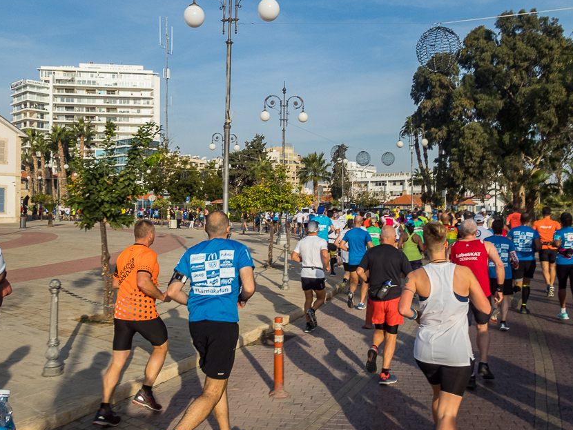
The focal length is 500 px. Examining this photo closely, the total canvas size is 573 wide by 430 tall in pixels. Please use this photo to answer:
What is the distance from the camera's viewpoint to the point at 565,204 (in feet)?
108

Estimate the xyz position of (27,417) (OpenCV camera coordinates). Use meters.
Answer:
(-2.38, 1.85, 4.56)

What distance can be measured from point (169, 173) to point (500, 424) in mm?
41865

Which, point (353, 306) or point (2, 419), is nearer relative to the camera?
point (2, 419)

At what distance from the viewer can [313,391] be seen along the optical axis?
19.0 ft

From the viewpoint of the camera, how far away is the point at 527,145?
128 feet

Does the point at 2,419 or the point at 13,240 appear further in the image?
the point at 13,240

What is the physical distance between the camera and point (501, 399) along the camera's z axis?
5.51m

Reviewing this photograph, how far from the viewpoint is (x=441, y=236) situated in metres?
4.15

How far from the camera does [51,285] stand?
5767 millimetres

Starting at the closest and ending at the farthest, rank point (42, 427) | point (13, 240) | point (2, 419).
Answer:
1. point (2, 419)
2. point (42, 427)
3. point (13, 240)

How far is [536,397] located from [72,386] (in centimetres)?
509

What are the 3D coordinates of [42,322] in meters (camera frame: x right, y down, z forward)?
(-4.10, 1.81, 8.32)

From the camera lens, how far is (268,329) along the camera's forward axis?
8595 mm

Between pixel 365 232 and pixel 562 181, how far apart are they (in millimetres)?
34351

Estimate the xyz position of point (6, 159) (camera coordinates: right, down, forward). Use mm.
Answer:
(-24660, -4864, 43246)

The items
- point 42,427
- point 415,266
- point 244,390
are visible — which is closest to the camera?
point 42,427

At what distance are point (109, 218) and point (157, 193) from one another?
36.1 meters

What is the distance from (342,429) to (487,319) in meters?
2.06

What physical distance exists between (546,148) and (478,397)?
37.8 meters

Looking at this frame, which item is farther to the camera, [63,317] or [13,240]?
[13,240]

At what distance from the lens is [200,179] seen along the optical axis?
46826 mm

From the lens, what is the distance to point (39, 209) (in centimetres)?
5274
